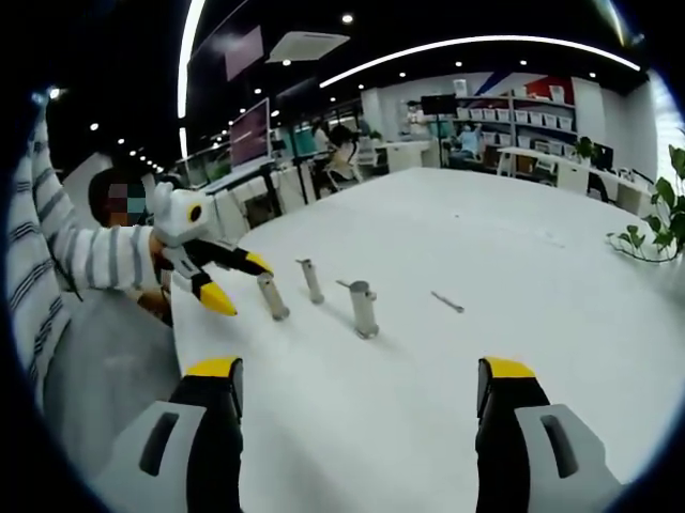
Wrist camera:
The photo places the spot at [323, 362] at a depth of 21.4 centimetres.
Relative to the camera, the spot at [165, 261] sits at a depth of 23.1 centimetres.
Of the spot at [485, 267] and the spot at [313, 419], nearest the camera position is the spot at [313, 419].
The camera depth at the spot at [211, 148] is 410.3 centimetres.
